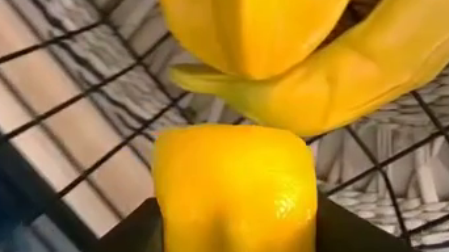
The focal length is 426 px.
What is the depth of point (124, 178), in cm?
23.8
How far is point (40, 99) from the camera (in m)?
0.24
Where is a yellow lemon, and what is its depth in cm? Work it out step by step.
Pixel: (232, 216)
Edge pixels: (163, 218), (315, 218)
Size in pixels = 315 - 163 = 152 px
True size ≈ 3.3 cm
Distance = focal length · true size / size in pixels = 426 · 3.3 / 152 = 9.2 cm
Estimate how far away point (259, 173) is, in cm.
9.3
